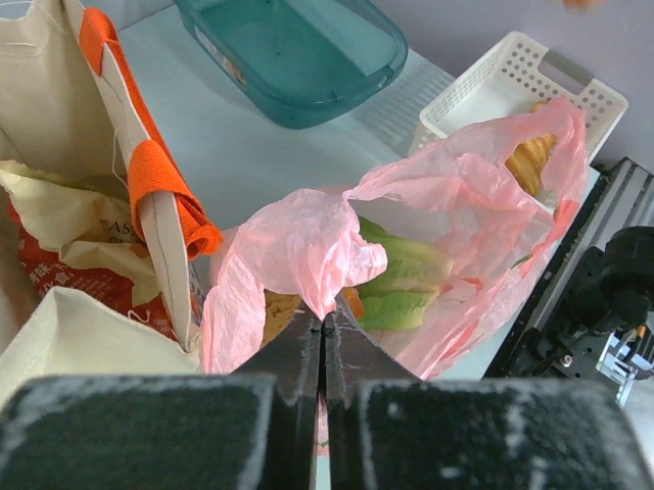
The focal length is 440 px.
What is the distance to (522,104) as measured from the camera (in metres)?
0.724

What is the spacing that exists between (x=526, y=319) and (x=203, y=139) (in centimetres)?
48.4

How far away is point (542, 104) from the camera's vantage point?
71.0 centimetres

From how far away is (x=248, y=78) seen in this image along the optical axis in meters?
0.566

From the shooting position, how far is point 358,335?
102mm

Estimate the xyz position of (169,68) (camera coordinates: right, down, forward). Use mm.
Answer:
(-233, -260, 647)

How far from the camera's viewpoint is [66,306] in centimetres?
22.6

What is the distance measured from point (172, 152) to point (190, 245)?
360mm

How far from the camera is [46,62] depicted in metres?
0.344

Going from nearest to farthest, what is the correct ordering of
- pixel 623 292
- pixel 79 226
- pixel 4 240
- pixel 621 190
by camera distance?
pixel 79 226 → pixel 4 240 → pixel 623 292 → pixel 621 190

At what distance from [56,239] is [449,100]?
20.54 inches

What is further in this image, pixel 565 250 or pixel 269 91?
pixel 565 250

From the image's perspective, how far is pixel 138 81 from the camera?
2.053 feet

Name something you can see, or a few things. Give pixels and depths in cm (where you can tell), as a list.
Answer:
- cream-and-red packet (88, 230): 36.8 cm
- thin translucent pink plastic bag (302, 245)

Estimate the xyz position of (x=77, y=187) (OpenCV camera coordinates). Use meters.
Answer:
(-0.225, -0.052, 0.396)

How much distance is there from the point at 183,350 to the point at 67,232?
8.14 inches

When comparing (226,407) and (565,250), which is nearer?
(226,407)

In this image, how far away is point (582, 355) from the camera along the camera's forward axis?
521mm
